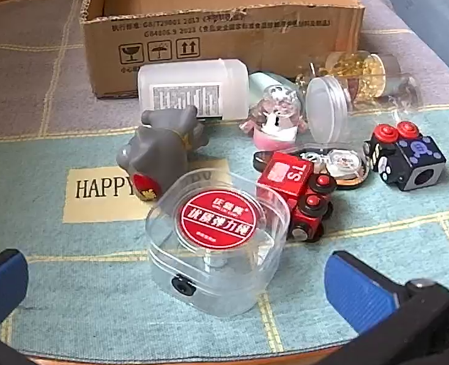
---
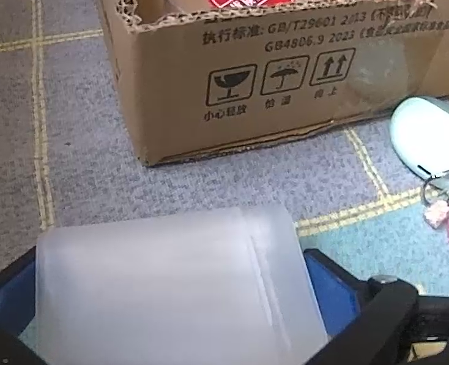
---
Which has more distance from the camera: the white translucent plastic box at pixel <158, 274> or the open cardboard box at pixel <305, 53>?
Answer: The open cardboard box.
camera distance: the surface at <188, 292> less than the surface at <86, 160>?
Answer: Yes.
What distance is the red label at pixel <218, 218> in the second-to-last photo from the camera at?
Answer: About 25.4 centimetres.
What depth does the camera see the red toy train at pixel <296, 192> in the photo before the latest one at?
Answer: About 28.7 centimetres.
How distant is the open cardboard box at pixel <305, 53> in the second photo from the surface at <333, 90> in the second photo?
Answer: About 3.4 centimetres.
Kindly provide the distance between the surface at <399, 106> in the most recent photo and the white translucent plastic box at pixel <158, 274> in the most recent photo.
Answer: About 16.5 centimetres.
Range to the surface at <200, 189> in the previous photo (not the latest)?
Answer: About 26.8 centimetres.
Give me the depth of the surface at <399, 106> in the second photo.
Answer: About 22.6 centimetres.
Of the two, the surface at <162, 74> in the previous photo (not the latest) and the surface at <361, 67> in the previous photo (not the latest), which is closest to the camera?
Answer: The surface at <162, 74> in the previous photo (not the latest).
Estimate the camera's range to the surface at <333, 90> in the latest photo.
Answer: About 20.4 centimetres.
